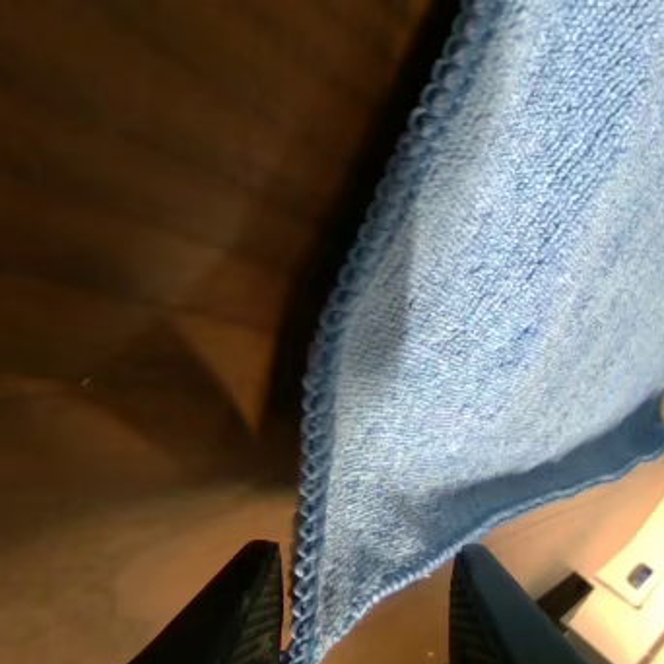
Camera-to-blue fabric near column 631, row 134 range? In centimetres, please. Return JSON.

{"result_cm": 12.9}

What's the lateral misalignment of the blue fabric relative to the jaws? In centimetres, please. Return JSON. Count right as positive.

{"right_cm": 5.6}

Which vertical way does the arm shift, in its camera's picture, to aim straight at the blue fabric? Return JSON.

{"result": "up"}

